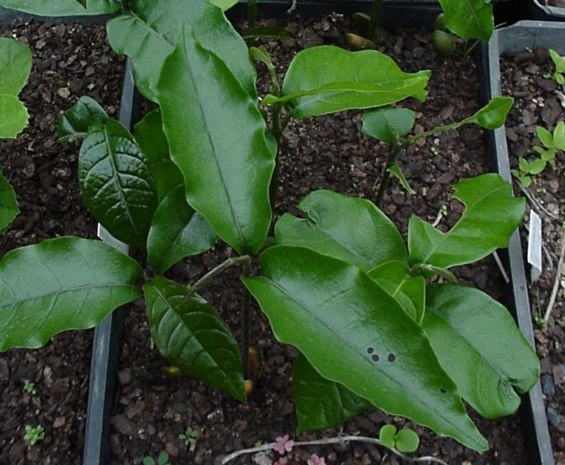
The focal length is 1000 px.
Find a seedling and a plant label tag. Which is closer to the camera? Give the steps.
Seedling: at (399, 438), depth ≈ 58.1 cm
Plant label tag: at (534, 246), depth ≈ 64.5 cm
Compare the depths: 58.1 < 64.5
Answer: seedling
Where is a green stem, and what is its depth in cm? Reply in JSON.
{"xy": [245, 324], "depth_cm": 53.3}
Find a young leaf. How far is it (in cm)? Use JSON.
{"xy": [358, 337], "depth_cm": 44.1}
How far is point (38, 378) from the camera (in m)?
0.614
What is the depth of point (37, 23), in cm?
76.7
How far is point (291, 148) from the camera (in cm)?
69.6
